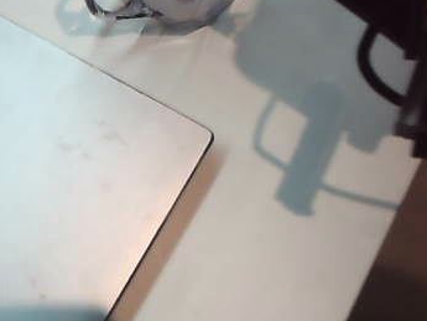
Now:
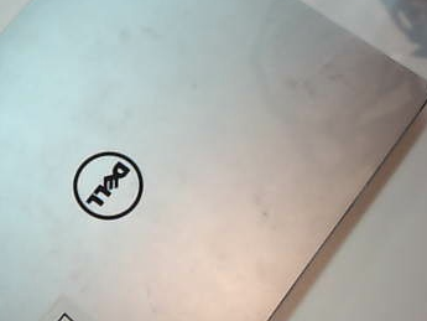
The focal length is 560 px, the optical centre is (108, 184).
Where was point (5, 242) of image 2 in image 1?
out of view
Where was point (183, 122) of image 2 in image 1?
out of view
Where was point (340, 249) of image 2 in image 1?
[135, 317]
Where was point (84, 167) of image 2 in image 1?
out of view
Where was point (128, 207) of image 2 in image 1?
out of view
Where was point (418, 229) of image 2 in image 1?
[214, 285]
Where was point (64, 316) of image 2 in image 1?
out of view
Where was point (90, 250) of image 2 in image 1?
out of view
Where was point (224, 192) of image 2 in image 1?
out of view
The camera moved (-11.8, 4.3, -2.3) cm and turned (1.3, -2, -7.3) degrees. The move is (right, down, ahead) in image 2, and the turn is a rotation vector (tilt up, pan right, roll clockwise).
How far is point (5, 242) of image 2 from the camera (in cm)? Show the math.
In image 1: out of view, so can't triangulate
Depth by eye ~ 31.6 cm
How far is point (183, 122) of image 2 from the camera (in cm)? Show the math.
In image 1: out of view, so can't triangulate
Depth by eye ~ 32.8 cm
